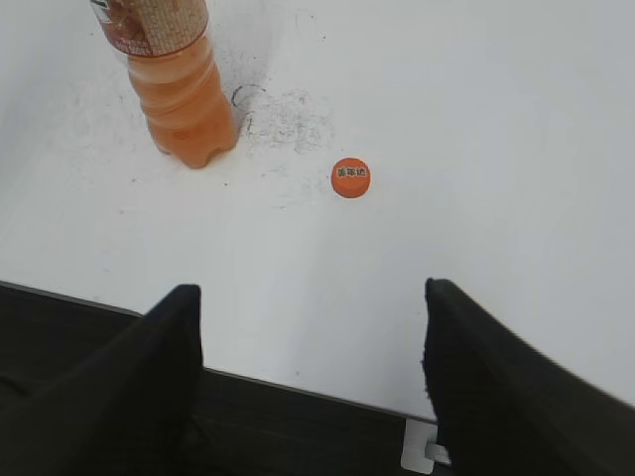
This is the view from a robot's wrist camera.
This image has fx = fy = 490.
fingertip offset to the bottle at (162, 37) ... Left: 0.077m, up: 0.054m, forward: 0.178m.
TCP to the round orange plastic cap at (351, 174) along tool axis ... 0.237m.
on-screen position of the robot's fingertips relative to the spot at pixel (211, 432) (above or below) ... Above.
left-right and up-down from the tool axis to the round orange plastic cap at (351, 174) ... Right: 0.031m, down: 0.044m.
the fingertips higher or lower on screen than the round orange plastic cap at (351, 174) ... Lower.
